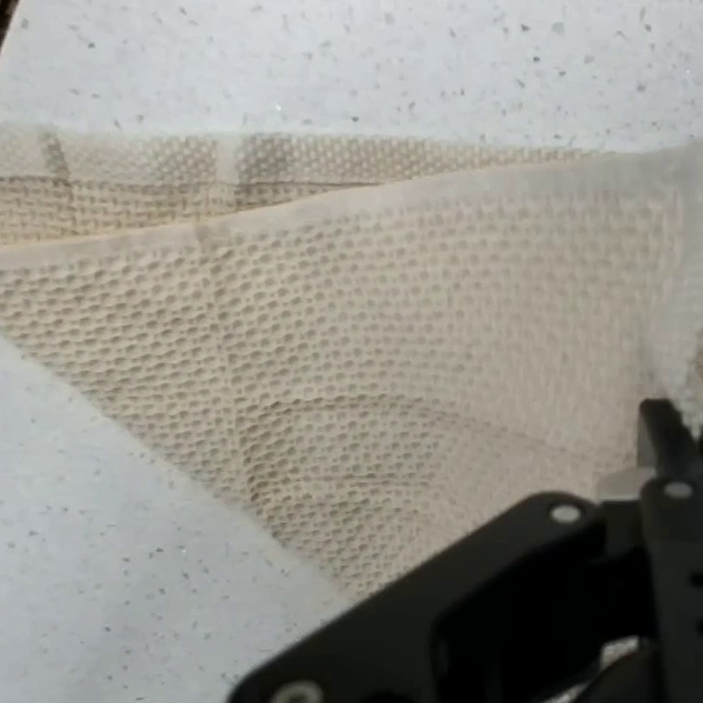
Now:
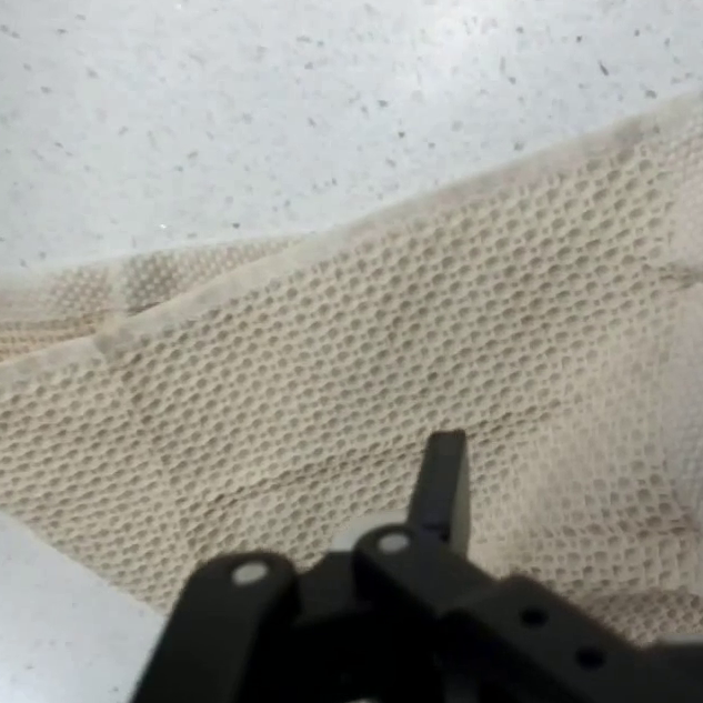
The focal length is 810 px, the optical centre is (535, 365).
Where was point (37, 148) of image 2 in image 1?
[158, 10]
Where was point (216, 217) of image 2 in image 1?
[336, 107]
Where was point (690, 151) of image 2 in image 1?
out of view
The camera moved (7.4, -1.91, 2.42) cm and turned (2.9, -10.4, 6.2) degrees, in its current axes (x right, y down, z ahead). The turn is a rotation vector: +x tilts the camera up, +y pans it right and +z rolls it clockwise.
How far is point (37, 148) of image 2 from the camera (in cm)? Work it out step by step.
In image 1: (158, 10)
Lens distortion: small
Corrected for the turn = (158, 10) rotated by (-2.9, 10.4, -6.2) degrees = (299, 111)
Shift in x = 299 - 37 = 262 px
Pixels from centre = 299 - 535 = -236 px
Depth = (focal length * move right - pixels from centre * move ahead) / shift = (810 * 7.4 - (-236) * 2.42) / 262 = (5994 - (-571.12)) / 262 = 6565.12 / 262 = 25.1 cm
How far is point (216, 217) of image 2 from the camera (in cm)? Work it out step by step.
In image 1: (336, 107)
Lens distortion: small
Corrected for the turn = (336, 107) rotated by (-2.9, 10.4, -6.2) degrees = (465, 173)
Shift in x = 465 - 216 = 249 px
Pixels from centre = 465 - 535 = -70 px
Depth = (focal length * move right - pixels from centre * move ahead) / shift = (810 * 7.4 - (-70) * 2.42) / 249 = (5994 - (-169.4)) / 249 = 6163.4 / 249 = 24.8 cm
